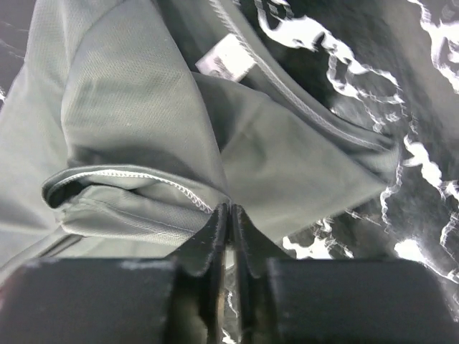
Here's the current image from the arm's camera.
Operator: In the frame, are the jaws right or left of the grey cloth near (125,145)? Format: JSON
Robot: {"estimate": "right"}
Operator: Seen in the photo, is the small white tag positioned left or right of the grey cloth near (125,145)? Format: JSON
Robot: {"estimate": "right"}
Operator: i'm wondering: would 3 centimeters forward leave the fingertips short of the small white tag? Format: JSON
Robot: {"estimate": true}
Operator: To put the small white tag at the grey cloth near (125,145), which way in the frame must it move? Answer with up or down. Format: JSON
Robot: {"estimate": "down"}
